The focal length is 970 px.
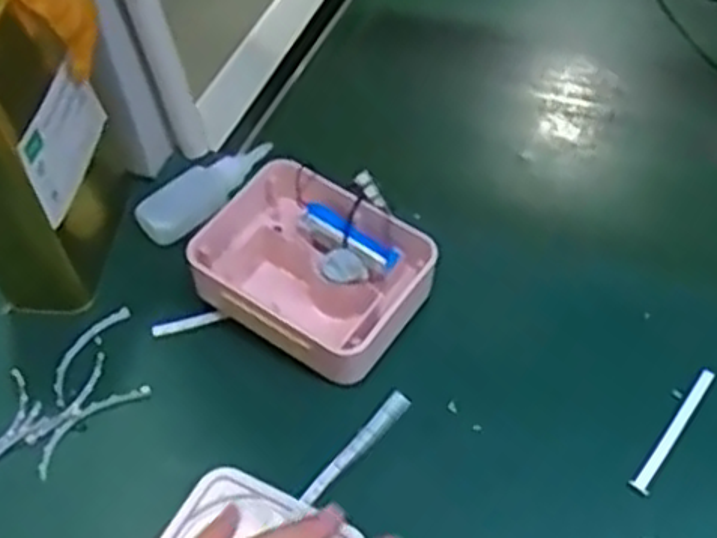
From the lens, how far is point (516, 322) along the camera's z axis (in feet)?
1.928

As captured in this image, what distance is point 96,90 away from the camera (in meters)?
0.621

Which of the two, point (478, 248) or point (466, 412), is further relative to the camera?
point (478, 248)

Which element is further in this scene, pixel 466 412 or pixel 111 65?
pixel 111 65

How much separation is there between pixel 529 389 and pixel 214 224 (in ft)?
0.702

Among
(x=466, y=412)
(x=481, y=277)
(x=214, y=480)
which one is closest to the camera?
(x=214, y=480)

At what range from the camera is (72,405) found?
0.573 meters

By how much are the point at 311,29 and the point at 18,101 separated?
428 mm

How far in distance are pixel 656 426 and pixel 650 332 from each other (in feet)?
0.208

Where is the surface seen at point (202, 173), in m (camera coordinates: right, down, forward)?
(-0.106, -0.065, 0.660)

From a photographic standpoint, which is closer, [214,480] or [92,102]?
[214,480]

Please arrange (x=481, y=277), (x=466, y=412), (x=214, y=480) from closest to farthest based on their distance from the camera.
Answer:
1. (x=214, y=480)
2. (x=466, y=412)
3. (x=481, y=277)

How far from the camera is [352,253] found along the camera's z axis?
58.6 cm

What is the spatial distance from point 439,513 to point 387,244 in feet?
0.533

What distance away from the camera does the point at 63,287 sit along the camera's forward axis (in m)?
0.624

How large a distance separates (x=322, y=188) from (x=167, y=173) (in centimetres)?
13.9

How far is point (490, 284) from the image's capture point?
0.606 m

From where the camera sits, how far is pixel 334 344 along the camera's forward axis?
54.9 centimetres

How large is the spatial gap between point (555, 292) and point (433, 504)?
0.156m

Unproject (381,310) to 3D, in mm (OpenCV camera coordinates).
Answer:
(13, 24, 563)

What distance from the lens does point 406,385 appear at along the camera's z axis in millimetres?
564

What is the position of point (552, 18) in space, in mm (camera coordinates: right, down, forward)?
(206, -266, 1029)
